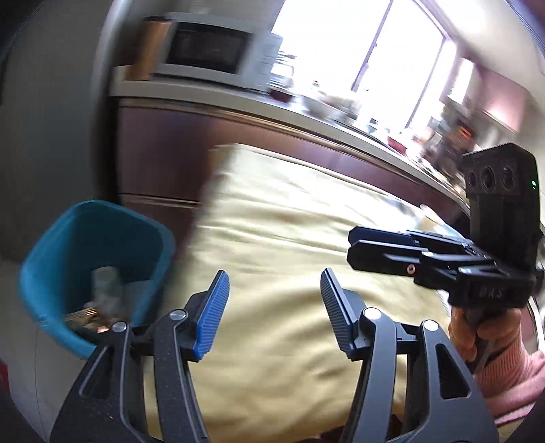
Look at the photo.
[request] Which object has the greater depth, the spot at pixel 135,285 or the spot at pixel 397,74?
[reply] The spot at pixel 397,74.
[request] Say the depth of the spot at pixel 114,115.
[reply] 40.1 centimeters.
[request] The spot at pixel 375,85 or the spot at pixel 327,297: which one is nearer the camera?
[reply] The spot at pixel 327,297.
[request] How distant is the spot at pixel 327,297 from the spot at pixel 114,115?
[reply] 65.2 centimeters.
